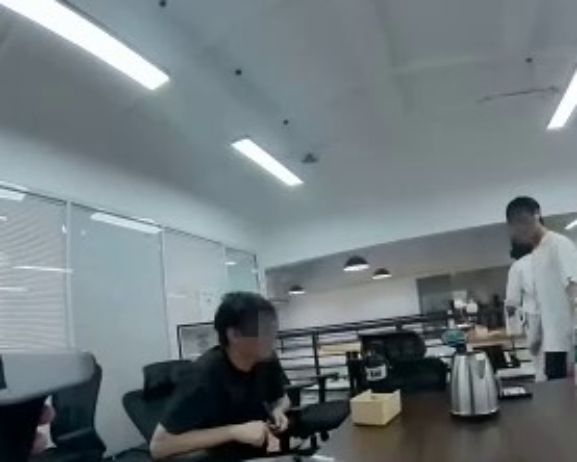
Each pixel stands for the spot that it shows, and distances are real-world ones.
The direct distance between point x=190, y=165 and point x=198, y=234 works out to 37.6 inches.
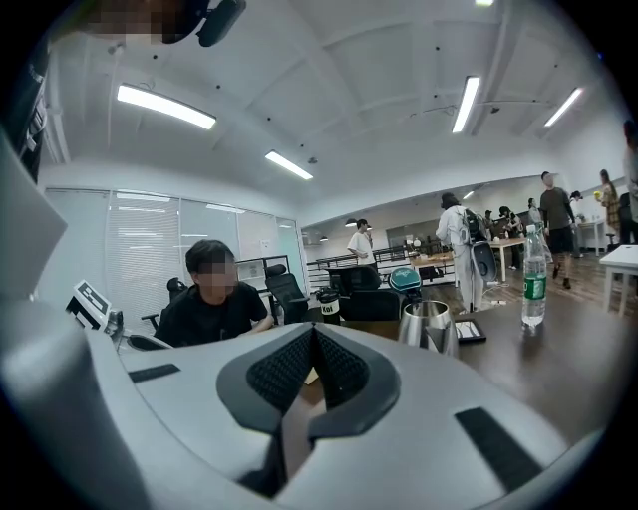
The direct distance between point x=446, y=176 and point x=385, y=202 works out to 63.9 inches.
